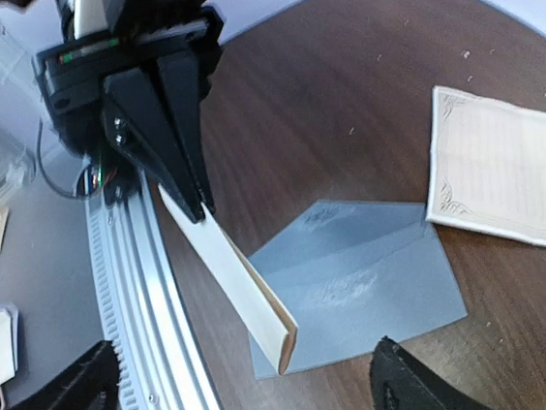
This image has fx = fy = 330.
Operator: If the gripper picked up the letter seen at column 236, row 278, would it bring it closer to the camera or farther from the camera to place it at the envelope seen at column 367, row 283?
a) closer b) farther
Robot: b
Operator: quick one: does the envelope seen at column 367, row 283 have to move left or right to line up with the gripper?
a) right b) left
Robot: b
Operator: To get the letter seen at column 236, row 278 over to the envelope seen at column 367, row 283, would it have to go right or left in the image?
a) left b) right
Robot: b
